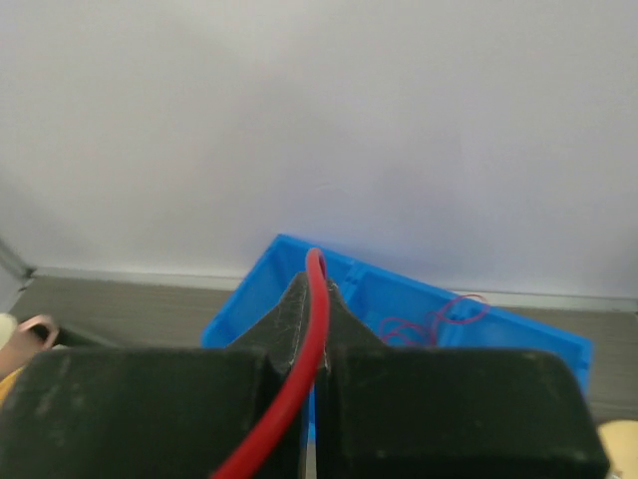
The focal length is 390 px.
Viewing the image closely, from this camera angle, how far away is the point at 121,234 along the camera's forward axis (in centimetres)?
70.1

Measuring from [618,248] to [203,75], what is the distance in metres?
0.604

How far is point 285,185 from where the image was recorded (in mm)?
557

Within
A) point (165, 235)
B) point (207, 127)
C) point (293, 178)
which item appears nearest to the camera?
point (207, 127)

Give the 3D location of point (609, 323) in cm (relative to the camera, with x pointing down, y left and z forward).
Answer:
(13.1, -44.6, 59.6)

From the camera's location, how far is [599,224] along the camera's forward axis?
522 millimetres

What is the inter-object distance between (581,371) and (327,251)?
357 millimetres

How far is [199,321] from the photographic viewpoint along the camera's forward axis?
68.1cm

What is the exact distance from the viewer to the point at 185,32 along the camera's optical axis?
41.5 centimetres

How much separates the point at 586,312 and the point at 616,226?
16.4 cm

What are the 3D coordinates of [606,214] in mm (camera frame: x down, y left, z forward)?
(-33, -377, 509)

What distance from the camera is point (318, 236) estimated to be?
24.71 inches

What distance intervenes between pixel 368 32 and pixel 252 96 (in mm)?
152

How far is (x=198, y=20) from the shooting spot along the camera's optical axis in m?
0.404

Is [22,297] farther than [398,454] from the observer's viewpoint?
Yes

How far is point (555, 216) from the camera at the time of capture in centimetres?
52.3

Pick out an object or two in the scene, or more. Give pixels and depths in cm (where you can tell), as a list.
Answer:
- red cable (299, 379)
- blue bin (369, 289): 60.2 cm

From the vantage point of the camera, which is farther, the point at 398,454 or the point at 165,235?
the point at 165,235
